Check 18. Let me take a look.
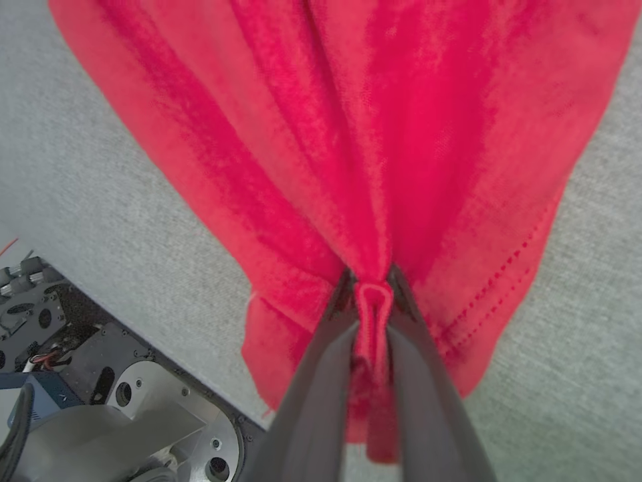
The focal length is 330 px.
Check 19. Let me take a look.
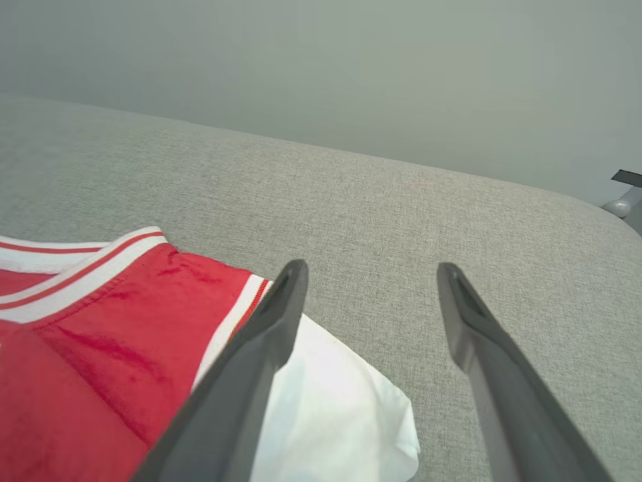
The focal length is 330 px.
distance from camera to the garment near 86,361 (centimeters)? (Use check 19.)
17.9cm.
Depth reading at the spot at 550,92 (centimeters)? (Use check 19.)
35.2cm.
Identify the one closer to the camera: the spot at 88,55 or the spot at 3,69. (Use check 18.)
The spot at 88,55.
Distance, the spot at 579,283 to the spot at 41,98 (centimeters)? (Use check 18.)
20.7cm.
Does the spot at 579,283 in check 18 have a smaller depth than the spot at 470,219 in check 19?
Yes.
